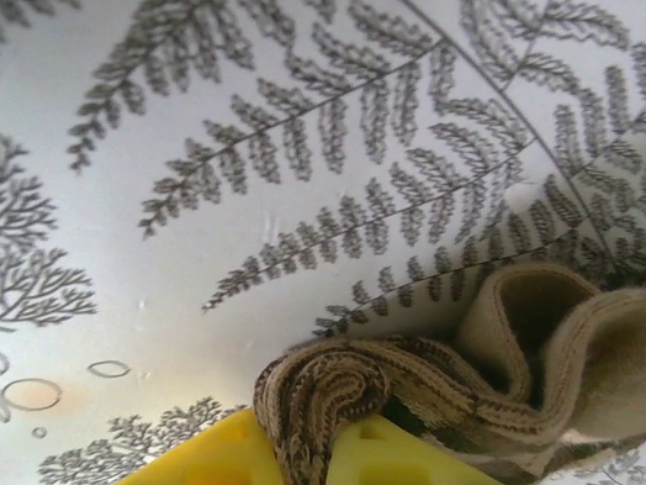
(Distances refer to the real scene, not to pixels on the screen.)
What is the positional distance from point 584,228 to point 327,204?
53 mm

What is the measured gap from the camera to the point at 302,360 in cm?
8.5

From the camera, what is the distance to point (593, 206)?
0.089 m

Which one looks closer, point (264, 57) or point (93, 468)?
point (264, 57)

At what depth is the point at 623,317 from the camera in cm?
8.6

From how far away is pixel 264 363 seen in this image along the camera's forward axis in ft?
0.297

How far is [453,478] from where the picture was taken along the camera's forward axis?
0.217 ft

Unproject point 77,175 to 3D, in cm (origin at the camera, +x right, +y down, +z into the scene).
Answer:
(-3.0, -0.8, 5.7)

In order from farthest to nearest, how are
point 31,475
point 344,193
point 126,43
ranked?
point 31,475 > point 344,193 > point 126,43

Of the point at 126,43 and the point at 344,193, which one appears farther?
the point at 344,193

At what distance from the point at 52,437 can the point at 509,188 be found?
94 mm

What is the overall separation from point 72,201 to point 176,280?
1.9 cm

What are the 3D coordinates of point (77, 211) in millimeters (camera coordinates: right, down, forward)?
(-32, -4, 60)

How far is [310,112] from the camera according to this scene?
61mm

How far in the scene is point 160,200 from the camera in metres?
0.062

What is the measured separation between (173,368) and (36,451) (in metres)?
0.034

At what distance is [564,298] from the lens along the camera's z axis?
0.302 feet

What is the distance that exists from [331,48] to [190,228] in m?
0.030

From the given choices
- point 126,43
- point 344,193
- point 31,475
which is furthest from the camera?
point 31,475

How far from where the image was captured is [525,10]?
6.1cm

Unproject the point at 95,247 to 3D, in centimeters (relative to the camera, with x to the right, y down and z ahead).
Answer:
(-3.1, 0.1, 6.4)

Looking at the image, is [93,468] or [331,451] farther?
[93,468]
